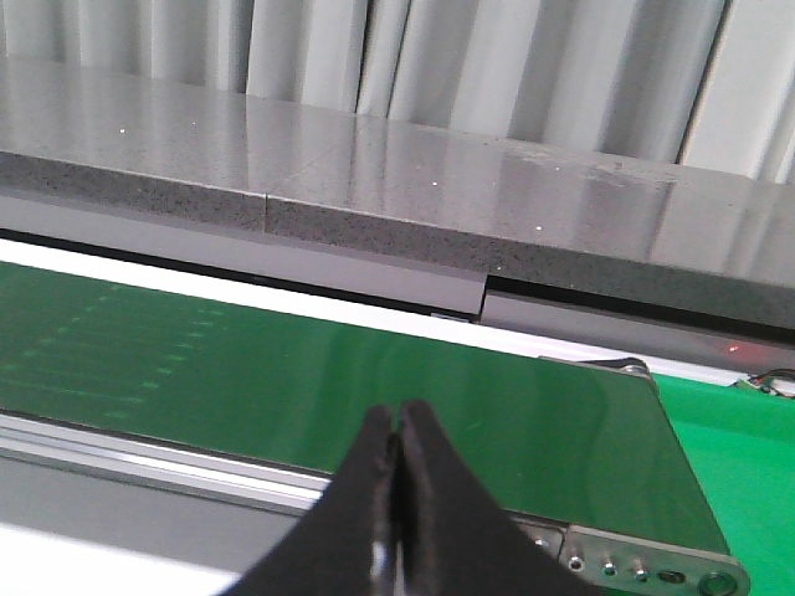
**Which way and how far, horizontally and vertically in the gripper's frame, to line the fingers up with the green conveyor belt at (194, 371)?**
0.117 metres to the left, then 0.097 metres down

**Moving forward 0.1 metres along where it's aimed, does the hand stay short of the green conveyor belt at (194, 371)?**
yes

